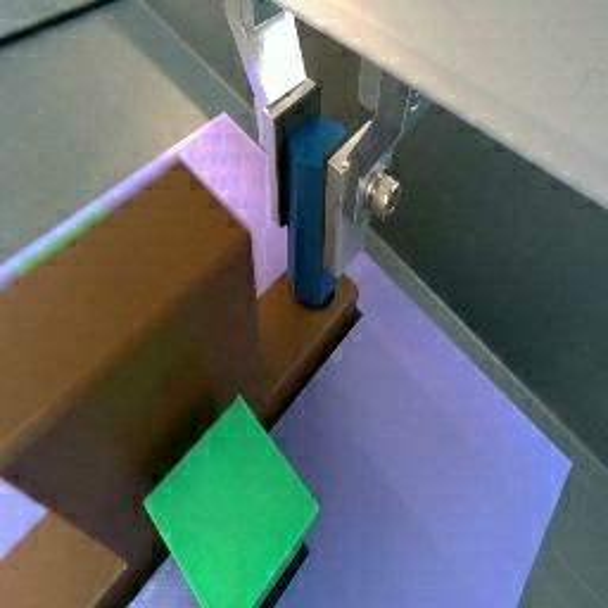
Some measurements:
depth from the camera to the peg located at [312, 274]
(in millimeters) About 154 mm.
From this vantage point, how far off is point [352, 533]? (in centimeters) About 13.9 cm.
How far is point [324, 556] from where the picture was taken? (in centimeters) About 13.5 cm.
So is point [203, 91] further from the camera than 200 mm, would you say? Yes.
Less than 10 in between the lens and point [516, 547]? Yes.
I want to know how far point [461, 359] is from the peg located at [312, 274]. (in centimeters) About 7.9 cm.
